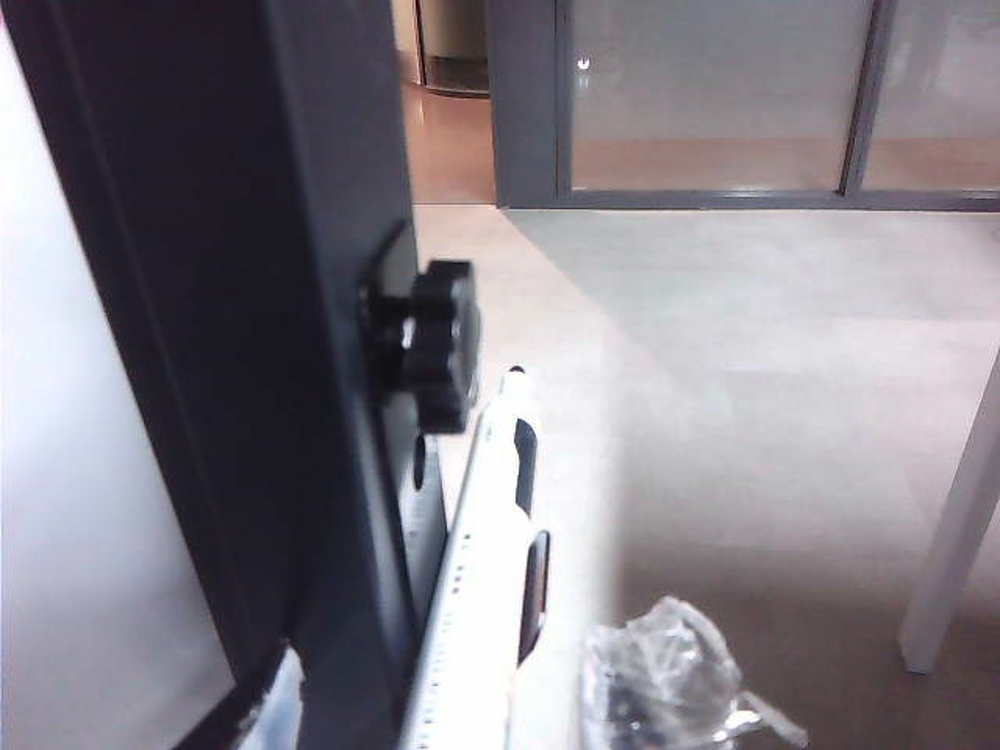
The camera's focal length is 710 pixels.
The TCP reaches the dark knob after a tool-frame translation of 0.0 cm to the right, 3.8 cm up and 1.4 cm forward.
